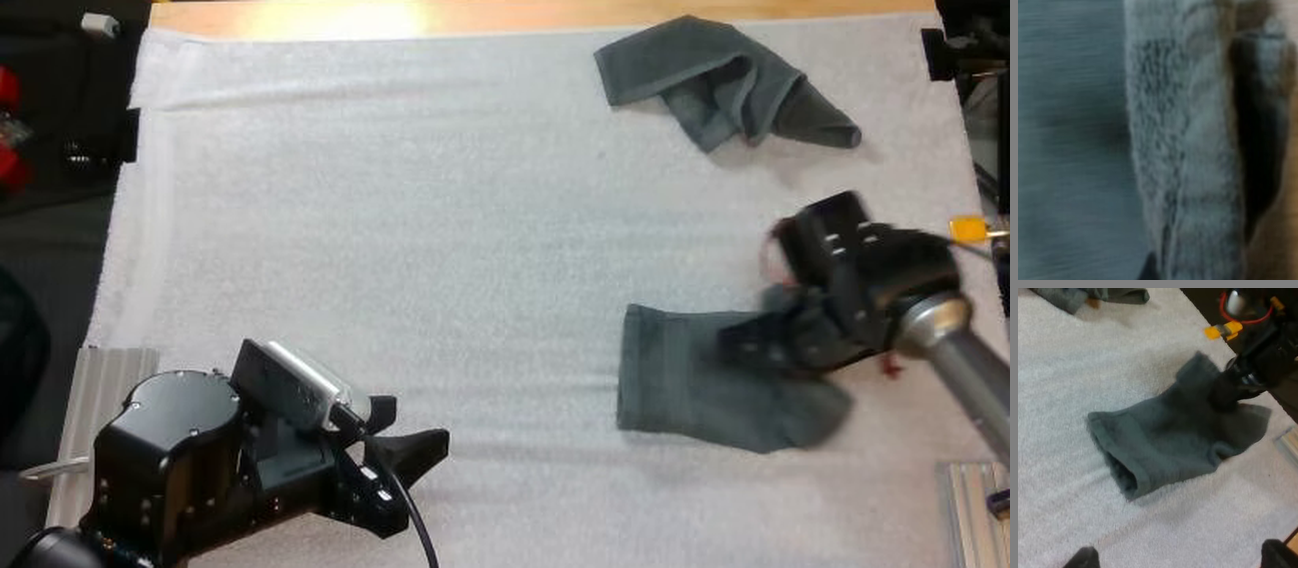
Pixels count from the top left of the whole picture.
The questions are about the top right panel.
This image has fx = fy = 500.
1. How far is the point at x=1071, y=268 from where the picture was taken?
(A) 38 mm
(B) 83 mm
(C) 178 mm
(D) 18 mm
(C) 178 mm
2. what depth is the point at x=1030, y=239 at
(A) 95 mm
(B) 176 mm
(B) 176 mm
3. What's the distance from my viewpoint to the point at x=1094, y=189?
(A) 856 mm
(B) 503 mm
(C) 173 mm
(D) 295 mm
(C) 173 mm
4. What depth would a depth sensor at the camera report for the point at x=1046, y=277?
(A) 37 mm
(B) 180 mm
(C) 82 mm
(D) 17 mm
(B) 180 mm
